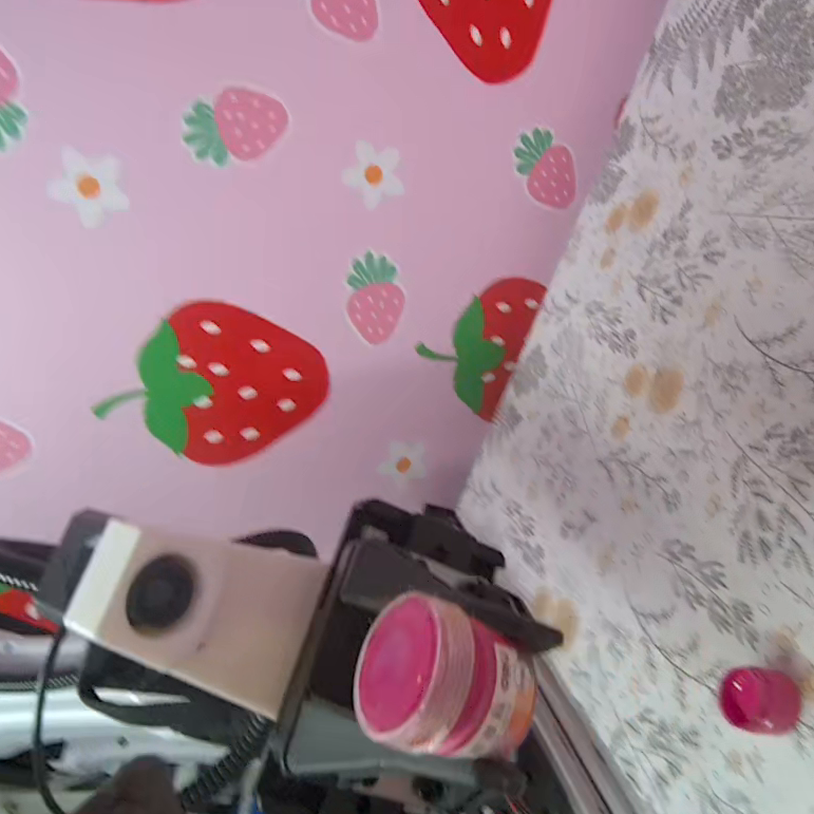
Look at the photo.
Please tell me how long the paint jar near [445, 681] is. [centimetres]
I'd say 4.5 centimetres.
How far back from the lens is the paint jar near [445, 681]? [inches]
6.3 inches or so.
